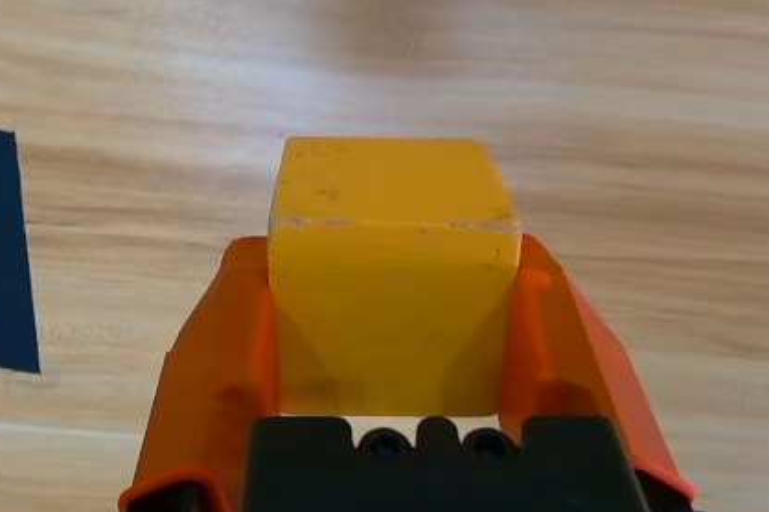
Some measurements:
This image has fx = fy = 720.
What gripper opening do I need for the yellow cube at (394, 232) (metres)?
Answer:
0.041 m
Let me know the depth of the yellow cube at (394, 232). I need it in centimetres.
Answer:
12.0 cm
